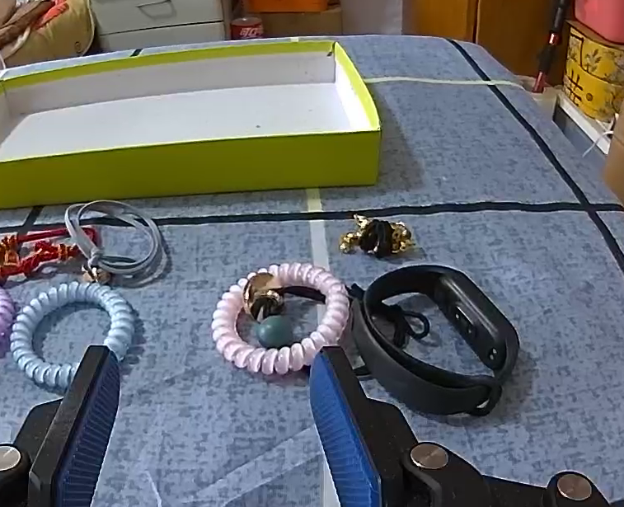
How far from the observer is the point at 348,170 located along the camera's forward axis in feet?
0.855

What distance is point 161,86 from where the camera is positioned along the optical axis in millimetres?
359

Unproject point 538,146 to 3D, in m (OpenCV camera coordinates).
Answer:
(0.149, -0.066, 0.301)

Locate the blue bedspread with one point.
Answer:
[586, 340]

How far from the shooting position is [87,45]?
1259 millimetres

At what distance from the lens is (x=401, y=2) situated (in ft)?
5.564

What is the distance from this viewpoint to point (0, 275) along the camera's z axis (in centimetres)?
20.5

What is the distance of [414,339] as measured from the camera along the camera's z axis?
0.191 meters

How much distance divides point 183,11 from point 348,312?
1344 mm

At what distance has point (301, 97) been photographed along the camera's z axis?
35.0 cm

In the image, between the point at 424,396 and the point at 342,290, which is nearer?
the point at 424,396

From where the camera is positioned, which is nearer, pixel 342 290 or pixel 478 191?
pixel 342 290

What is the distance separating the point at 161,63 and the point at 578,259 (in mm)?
310

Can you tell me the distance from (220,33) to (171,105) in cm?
113.1

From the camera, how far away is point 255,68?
36.1cm

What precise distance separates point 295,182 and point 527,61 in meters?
1.023

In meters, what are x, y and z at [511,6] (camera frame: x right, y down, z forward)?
(0.464, -0.525, 0.964)

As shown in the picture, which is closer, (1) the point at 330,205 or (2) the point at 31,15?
(1) the point at 330,205
